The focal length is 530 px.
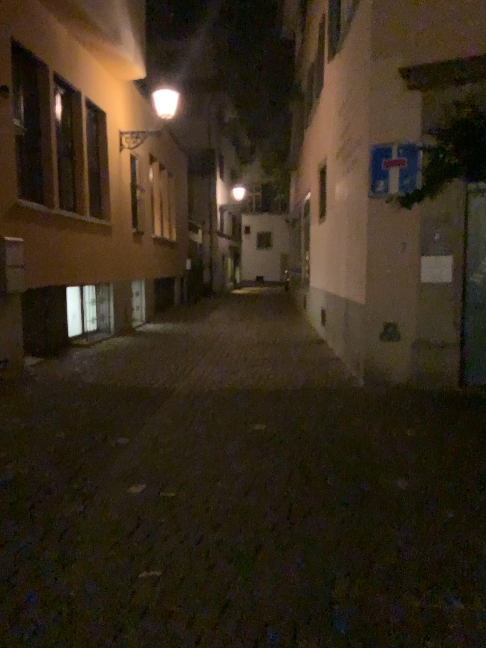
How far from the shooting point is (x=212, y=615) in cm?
220

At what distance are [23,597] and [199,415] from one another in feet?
8.74

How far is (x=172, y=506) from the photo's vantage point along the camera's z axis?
314 cm

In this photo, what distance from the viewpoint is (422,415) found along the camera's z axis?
4.64 m

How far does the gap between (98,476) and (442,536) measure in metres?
2.16

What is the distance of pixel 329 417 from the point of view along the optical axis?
15.4 ft

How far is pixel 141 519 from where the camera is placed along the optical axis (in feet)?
9.84

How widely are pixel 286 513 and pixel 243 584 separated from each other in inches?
26.8

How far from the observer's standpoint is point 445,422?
4.42 metres

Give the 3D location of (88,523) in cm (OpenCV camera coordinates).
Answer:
(-85, 115, 294)

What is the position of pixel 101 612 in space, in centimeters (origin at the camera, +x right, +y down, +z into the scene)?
(-59, 124, 222)

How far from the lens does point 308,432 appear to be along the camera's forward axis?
4.34 m

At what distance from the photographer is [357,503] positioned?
3.12m

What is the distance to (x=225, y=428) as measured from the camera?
4.52 metres

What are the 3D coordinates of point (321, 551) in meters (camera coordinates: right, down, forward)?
(0.40, 1.17, 2.65)

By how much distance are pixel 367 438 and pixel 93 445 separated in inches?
84.0
